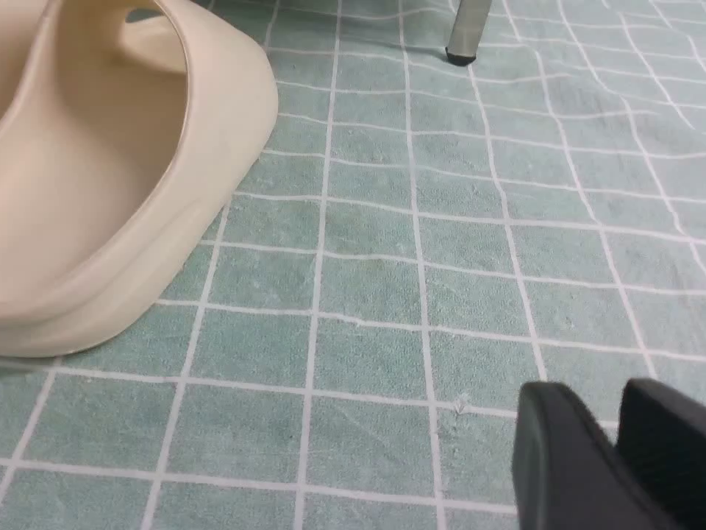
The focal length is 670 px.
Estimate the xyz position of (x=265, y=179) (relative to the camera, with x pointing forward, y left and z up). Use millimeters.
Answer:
(362, 47, 46)

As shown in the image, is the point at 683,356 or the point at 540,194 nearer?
the point at 683,356

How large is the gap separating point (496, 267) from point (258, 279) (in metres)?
0.114

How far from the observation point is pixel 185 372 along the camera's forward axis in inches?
10.30

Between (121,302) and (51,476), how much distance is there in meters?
0.067

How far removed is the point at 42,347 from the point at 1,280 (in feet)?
0.156

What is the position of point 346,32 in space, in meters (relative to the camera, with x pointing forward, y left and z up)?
(0.512, 0.005, 0.176)

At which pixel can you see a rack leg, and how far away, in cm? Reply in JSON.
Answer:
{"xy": [466, 33], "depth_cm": 47.4}

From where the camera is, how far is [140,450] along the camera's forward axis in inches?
9.21

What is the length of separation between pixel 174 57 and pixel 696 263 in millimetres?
304

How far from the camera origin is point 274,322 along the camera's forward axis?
0.285 m

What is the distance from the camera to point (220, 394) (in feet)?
0.837

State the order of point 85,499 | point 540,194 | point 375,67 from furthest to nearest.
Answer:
point 375,67
point 540,194
point 85,499

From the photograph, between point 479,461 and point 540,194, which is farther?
point 540,194

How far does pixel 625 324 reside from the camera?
11.89 inches

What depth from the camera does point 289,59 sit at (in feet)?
1.543

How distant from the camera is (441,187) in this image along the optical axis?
0.371 meters

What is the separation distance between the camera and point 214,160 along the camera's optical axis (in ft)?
0.941
